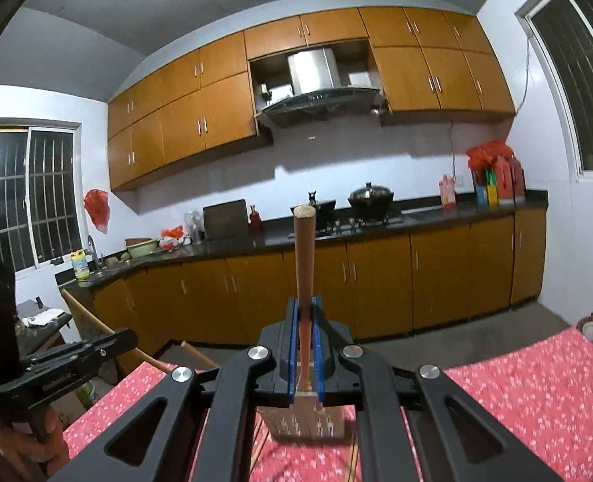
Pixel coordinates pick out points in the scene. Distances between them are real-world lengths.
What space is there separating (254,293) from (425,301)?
1093 mm

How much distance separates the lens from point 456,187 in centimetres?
168.8

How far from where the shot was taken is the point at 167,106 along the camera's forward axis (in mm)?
1627

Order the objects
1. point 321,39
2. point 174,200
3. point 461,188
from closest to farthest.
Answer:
1. point 321,39
2. point 461,188
3. point 174,200

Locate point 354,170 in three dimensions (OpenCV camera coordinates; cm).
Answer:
(45.0, -54.6, 183.4)

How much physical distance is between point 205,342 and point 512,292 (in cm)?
233.7

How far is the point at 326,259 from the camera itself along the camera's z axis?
56.05 inches

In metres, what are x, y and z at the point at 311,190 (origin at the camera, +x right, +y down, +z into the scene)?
(0.120, -0.401, 1.922)

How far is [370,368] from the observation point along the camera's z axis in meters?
0.07

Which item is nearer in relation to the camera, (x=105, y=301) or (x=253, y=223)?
(x=105, y=301)

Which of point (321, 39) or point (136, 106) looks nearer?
point (321, 39)

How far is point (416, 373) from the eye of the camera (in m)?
0.06

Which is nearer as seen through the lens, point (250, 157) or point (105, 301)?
point (105, 301)

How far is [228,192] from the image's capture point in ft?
6.75

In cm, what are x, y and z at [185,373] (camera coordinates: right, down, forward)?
(-3.5, 4.2, 6.4)

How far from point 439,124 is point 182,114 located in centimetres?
207.0

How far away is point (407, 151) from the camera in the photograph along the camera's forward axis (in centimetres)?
172.7

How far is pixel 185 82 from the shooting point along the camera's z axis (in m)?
1.56

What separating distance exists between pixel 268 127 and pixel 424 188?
1323mm

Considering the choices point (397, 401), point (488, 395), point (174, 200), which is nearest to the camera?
point (397, 401)

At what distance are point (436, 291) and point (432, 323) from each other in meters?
0.23

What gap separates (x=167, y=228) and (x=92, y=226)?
0.80 metres

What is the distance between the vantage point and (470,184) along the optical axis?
1657 mm
